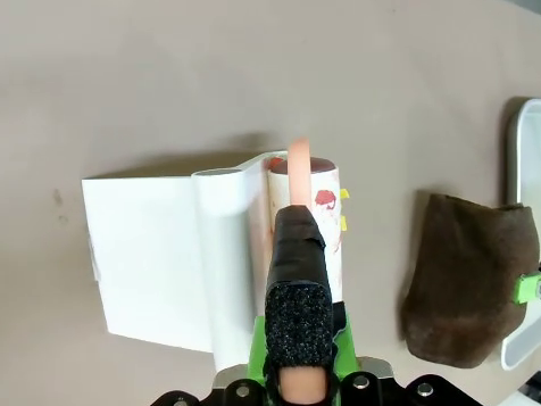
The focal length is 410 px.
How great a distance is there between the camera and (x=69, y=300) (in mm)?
239

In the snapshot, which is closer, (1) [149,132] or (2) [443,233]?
(1) [149,132]

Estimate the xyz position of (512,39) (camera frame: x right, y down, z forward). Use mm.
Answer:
(293, -198, 413)

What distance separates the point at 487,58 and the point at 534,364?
1.742 ft

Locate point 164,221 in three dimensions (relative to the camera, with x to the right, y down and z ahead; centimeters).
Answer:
(-5.6, 1.0, 21.4)

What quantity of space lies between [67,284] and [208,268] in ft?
0.360

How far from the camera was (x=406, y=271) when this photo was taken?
14.70 inches

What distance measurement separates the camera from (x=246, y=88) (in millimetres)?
273

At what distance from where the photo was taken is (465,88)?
0.378 metres

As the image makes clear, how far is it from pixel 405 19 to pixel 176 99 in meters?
0.217

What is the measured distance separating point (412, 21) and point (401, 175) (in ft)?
0.463

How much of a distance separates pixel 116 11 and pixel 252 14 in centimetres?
9.3

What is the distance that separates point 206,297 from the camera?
0.675 feet

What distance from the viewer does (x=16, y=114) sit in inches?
8.17

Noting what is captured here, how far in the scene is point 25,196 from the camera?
0.715 ft

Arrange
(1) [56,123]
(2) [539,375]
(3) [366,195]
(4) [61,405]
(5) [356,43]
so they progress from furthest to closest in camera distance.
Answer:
(2) [539,375] > (3) [366,195] > (5) [356,43] > (4) [61,405] > (1) [56,123]

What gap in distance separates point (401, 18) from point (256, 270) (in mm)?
264

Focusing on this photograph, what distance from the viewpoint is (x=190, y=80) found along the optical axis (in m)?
0.254

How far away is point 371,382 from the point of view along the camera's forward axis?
11.0 cm

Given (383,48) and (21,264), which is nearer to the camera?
(21,264)

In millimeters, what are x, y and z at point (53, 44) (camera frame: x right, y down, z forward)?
(-129, -95, 211)

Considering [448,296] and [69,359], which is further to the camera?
[448,296]

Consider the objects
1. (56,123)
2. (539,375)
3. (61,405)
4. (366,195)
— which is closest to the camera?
(56,123)
